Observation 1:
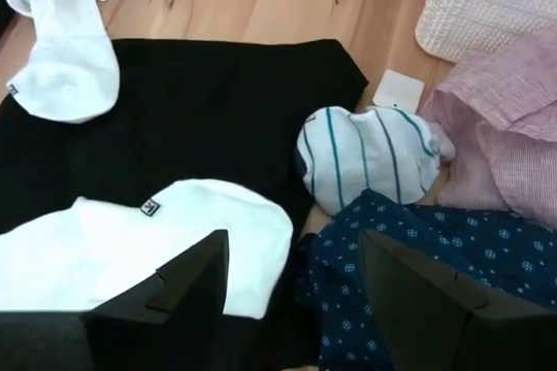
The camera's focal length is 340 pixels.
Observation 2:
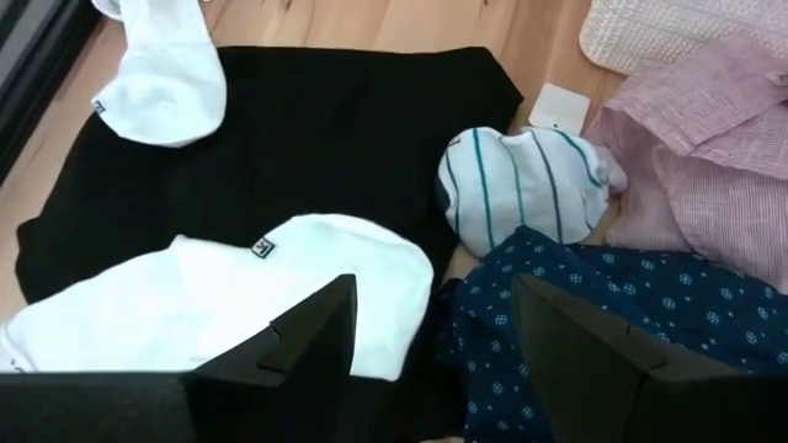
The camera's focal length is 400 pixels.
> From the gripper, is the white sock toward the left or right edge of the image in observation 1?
left
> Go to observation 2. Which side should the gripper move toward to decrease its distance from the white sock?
left
